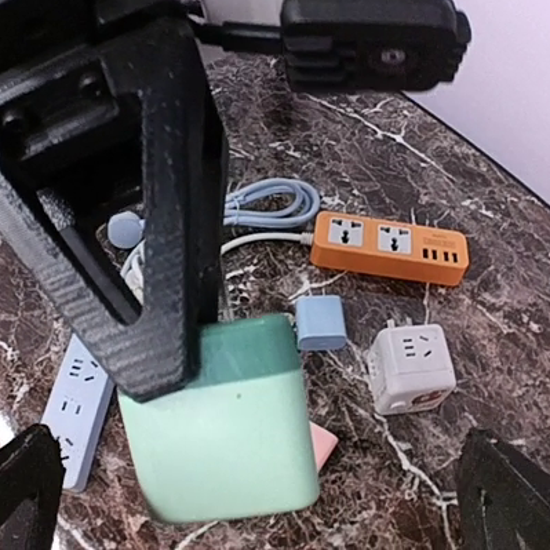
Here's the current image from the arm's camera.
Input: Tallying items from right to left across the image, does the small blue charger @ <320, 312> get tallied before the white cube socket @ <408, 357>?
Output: No.
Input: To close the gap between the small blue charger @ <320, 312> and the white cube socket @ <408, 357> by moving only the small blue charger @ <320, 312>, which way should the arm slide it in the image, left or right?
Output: Right.
